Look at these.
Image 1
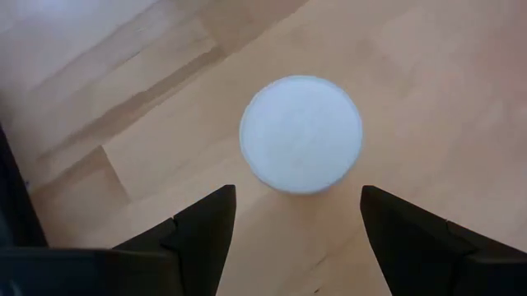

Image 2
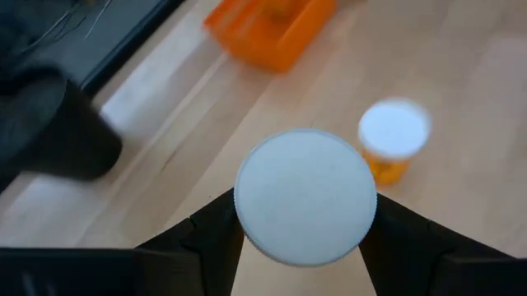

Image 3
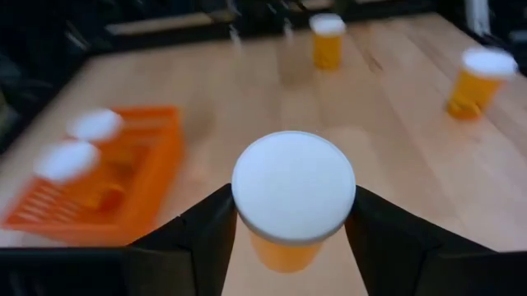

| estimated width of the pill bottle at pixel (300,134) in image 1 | 1.9 inches |
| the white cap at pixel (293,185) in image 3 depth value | 3.9 inches |
